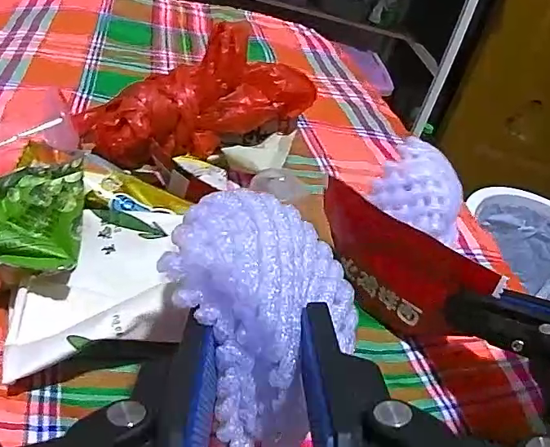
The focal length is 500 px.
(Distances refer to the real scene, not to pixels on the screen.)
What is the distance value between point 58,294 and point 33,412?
0.044 m

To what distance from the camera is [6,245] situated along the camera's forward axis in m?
0.159

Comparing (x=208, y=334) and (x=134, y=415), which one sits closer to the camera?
(x=134, y=415)

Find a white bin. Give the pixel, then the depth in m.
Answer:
[513, 198], 0.509 m

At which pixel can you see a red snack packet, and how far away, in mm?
(399,266), 218 mm

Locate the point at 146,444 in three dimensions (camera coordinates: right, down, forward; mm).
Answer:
(-21, 37, 75)

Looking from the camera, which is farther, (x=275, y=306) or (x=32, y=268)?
(x=32, y=268)

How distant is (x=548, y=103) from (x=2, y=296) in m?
1.381

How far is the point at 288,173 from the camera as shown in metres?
0.311

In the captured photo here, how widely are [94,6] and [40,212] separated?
1.137 ft

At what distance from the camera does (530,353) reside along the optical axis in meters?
0.163

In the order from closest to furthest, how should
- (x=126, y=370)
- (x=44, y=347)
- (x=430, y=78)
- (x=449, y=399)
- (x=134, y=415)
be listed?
1. (x=134, y=415)
2. (x=44, y=347)
3. (x=126, y=370)
4. (x=449, y=399)
5. (x=430, y=78)

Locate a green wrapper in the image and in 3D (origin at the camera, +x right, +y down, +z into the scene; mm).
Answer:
[28,217], at (-92, -1, 171)

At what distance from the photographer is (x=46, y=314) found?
0.161 meters

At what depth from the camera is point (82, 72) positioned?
34.4 cm

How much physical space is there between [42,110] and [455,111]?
1.136m

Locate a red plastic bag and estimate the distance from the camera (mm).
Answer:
(203,99), 256 mm

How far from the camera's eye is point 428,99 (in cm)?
107.8

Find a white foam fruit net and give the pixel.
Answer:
(260, 262)

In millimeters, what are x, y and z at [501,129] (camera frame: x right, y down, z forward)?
(617, -247, 1247)

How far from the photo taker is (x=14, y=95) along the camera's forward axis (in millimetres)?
288

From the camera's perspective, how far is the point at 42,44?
1.172 ft
